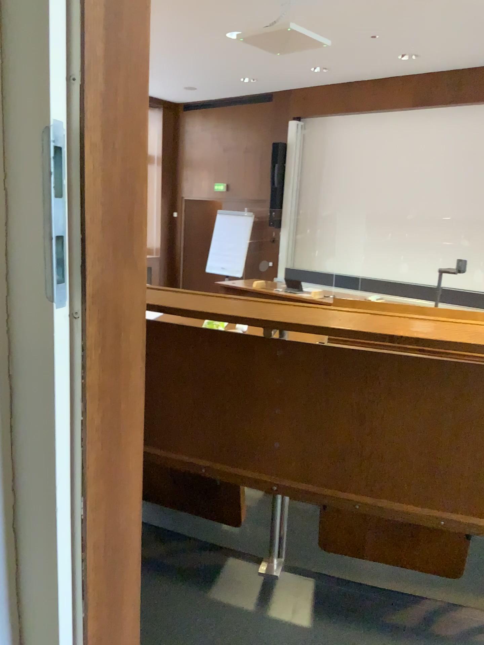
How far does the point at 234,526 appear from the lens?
1894 mm

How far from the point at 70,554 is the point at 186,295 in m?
0.88

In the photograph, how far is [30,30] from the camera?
46 cm

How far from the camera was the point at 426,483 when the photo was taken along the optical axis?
4.46ft

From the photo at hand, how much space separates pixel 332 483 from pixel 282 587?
12.9 inches

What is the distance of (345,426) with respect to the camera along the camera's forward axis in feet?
4.54

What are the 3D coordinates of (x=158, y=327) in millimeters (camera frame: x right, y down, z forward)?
(-227, 34, 1488)

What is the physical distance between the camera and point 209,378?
4.89 ft

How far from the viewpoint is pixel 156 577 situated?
146 cm

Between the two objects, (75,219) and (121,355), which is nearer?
(75,219)

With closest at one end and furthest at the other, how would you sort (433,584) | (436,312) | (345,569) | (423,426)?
(436,312)
(423,426)
(433,584)
(345,569)

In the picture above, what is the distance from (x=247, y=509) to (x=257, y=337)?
3.88ft

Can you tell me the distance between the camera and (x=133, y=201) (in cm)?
55

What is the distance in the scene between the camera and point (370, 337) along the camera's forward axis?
1182mm

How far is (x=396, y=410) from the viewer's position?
134 centimetres

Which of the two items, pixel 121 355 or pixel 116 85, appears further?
pixel 121 355

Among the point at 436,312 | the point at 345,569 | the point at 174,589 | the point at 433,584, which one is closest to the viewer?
the point at 436,312

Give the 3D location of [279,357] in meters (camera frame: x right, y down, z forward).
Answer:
(0.10, 0.11, 1.40)

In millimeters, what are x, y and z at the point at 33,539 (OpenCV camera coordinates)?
(-206, 221, 533)

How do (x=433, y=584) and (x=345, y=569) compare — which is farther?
(x=345, y=569)

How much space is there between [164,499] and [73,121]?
152 centimetres

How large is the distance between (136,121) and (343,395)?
997mm

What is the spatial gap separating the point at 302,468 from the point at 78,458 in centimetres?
103
